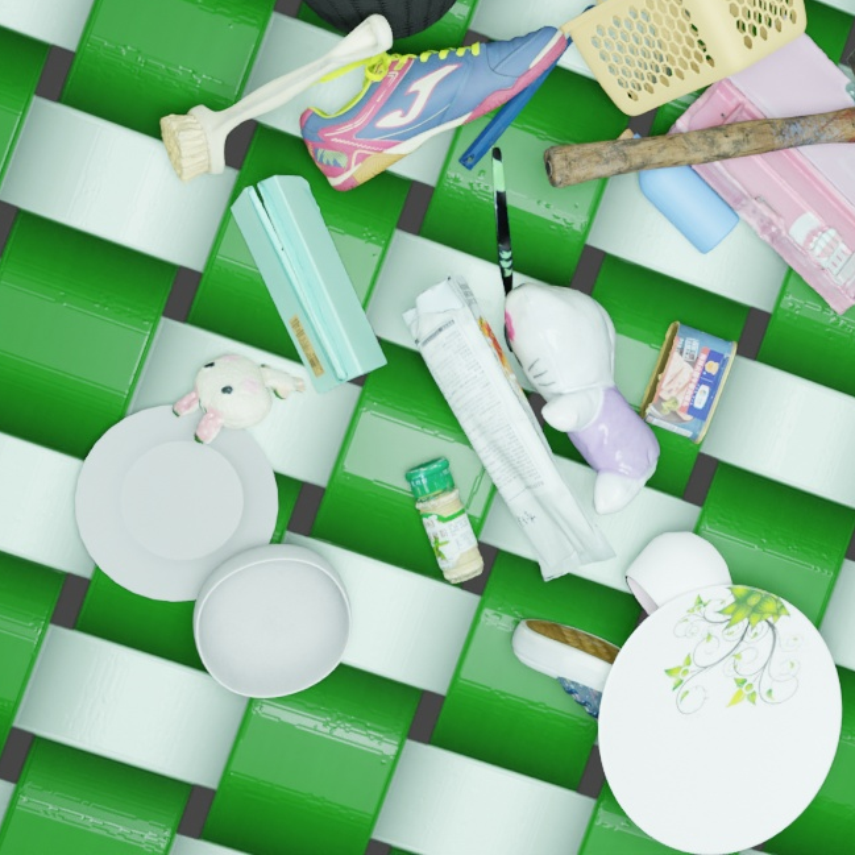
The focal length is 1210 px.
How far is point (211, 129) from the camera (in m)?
0.949
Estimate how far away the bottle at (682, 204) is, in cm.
109.6
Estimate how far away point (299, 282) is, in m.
1.018
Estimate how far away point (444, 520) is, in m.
1.067
